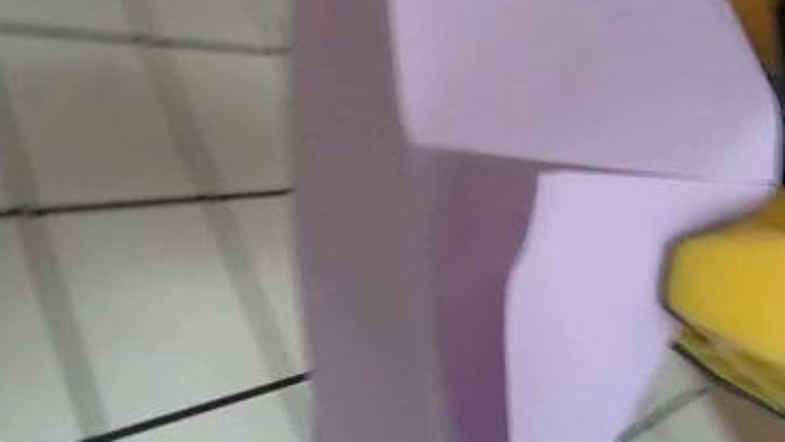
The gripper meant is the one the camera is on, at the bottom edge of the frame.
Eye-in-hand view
Would the hand remain short of the paper at [523, 217] following a 4 centimeters forward move along its axis? -> Yes.
Would you say the paper at [523, 217] is left or right of the gripper? -> Pretty sure it's right.
